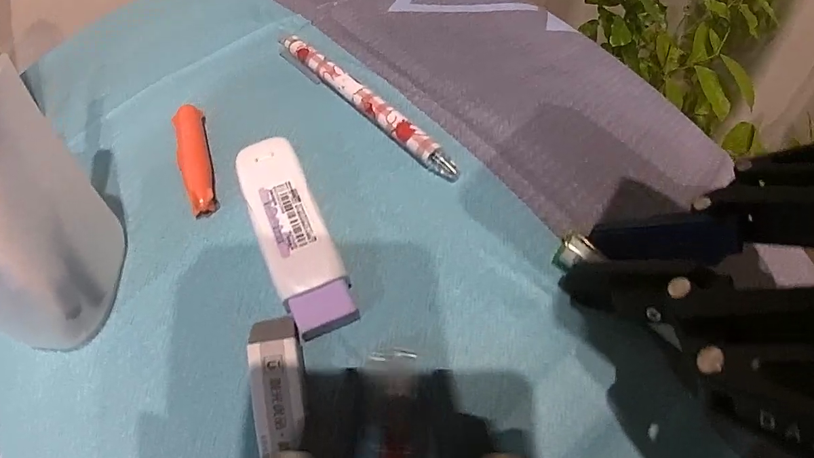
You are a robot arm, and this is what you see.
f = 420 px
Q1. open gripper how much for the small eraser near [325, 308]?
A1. Approx. 0.019 metres

